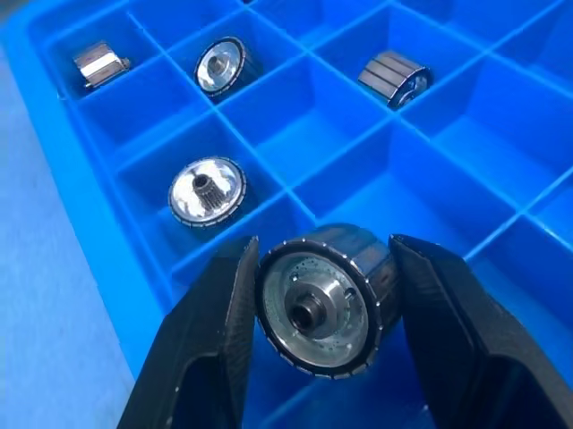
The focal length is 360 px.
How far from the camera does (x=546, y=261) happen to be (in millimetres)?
108

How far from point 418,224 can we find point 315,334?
0.08 m

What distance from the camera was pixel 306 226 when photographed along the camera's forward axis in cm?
12.9

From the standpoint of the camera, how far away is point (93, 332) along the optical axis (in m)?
0.16

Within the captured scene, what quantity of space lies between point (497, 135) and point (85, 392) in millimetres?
208

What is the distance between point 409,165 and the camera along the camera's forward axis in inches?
5.63

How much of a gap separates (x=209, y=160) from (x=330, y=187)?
0.173ft

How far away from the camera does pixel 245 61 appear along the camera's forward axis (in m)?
0.18

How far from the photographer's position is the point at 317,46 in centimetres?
16.3

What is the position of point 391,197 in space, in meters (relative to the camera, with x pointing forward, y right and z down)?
(0.150, 0.044, -0.009)

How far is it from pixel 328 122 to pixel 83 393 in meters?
0.16

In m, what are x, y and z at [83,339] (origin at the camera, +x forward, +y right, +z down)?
(0.156, -0.091, 0.054)

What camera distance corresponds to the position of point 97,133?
0.557ft

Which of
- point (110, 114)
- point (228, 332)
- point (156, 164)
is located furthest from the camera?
point (110, 114)

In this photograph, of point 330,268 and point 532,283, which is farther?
point 532,283

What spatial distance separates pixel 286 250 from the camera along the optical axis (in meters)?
0.08

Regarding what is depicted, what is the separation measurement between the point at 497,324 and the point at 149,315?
84mm

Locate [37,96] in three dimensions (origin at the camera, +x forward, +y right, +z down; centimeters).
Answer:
(15.9, -11.5, -5.6)

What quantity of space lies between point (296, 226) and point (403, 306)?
0.201 feet

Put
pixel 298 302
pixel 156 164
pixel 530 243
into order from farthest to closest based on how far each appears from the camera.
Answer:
pixel 156 164 → pixel 530 243 → pixel 298 302

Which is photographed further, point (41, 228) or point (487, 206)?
point (41, 228)

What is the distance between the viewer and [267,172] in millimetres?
134

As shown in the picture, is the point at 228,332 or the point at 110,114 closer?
the point at 228,332
